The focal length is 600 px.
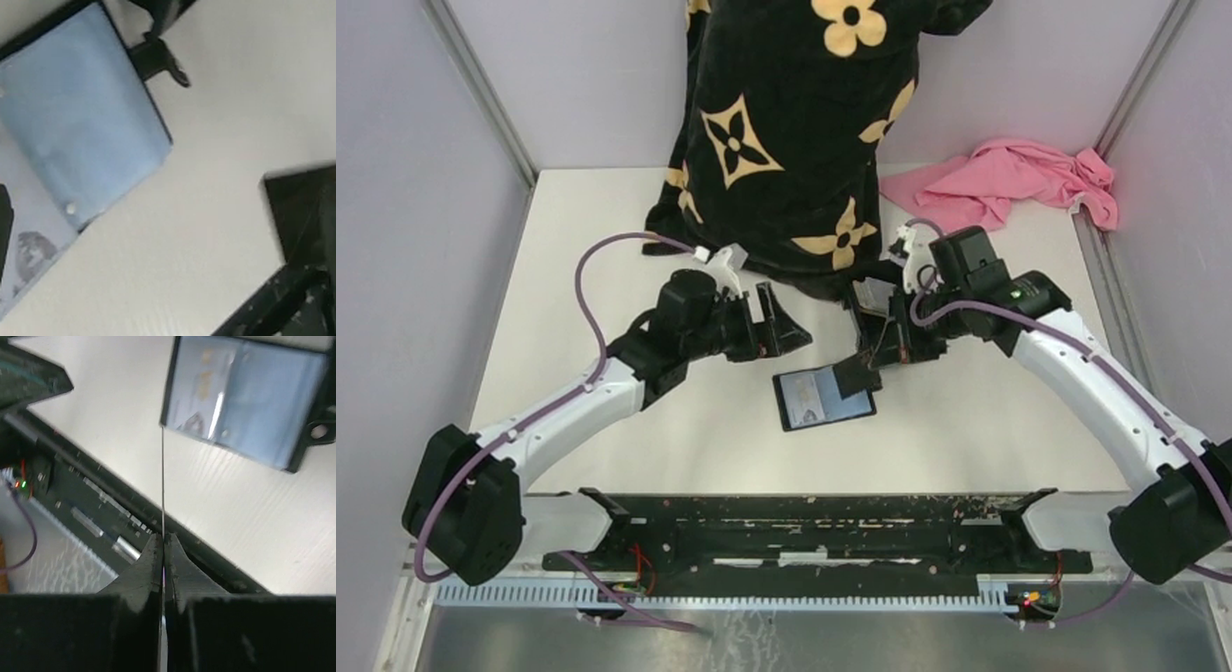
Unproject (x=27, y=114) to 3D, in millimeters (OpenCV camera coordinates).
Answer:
(-68, -26, 288)

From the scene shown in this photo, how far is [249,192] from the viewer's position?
0.416m

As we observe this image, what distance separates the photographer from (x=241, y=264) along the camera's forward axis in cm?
41.5

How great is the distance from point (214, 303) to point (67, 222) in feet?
0.452

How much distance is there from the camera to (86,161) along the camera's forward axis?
1.020 ft

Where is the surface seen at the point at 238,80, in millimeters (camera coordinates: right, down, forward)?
(47, -60, 401)

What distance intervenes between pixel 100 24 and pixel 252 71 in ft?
0.466

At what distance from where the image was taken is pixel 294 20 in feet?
1.447

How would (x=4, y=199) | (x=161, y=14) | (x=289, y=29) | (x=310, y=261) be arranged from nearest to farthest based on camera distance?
(x=4, y=199) < (x=310, y=261) < (x=161, y=14) < (x=289, y=29)

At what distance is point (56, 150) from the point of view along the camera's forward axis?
0.300m

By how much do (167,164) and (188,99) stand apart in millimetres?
43

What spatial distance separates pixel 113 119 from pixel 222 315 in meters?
0.167

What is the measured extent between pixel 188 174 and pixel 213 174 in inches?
0.88

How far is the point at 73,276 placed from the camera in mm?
322

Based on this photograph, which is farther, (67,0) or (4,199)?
(67,0)

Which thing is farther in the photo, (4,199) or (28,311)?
(28,311)

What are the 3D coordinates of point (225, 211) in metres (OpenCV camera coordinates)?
(0.038, 0.028, 0.401)

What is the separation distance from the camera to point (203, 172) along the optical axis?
0.385 m

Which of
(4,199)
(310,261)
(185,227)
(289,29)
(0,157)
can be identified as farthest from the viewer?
(289,29)

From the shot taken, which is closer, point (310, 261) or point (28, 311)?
point (310, 261)

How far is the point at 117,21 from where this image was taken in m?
0.329

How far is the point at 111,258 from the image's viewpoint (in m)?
0.339

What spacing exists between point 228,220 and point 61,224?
0.452 feet
